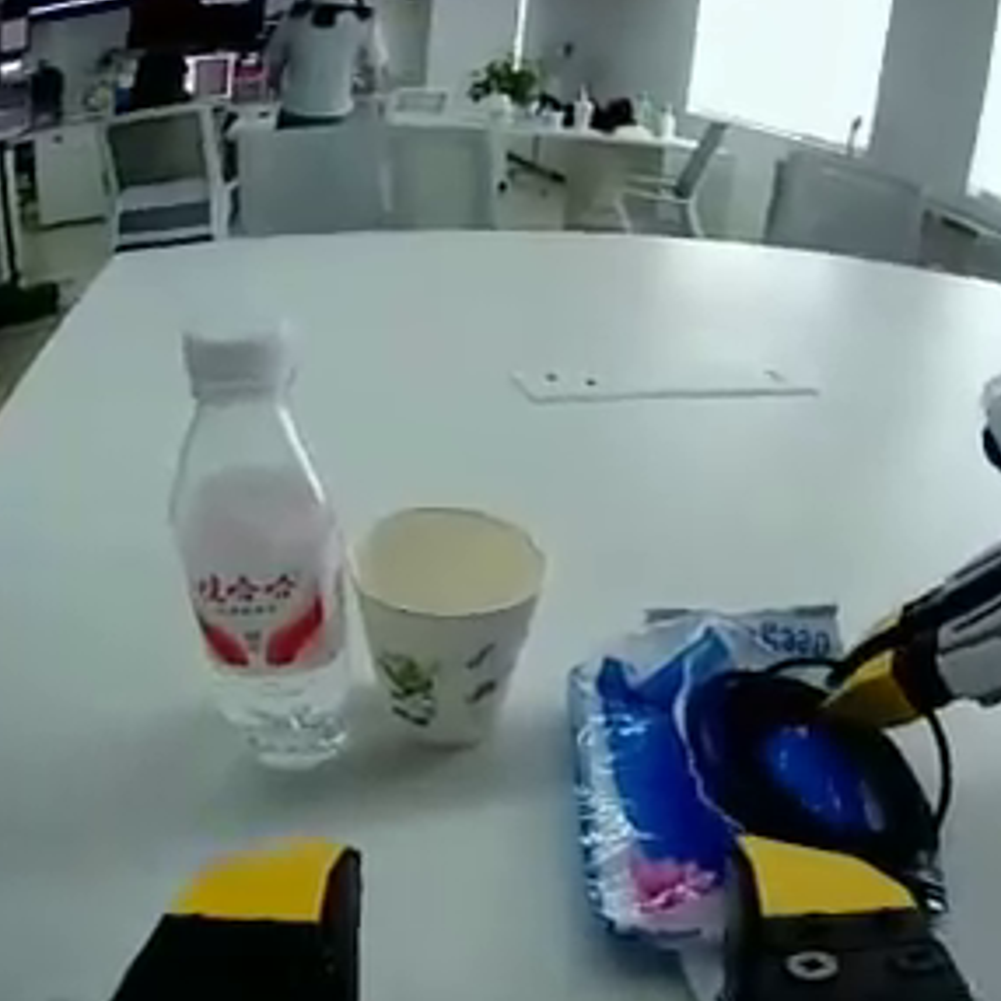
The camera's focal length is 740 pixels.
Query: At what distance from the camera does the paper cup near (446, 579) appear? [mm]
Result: 294 millimeters
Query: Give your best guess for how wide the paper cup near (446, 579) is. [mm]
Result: 62 millimeters
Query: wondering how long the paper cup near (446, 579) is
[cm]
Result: 8.9 centimeters
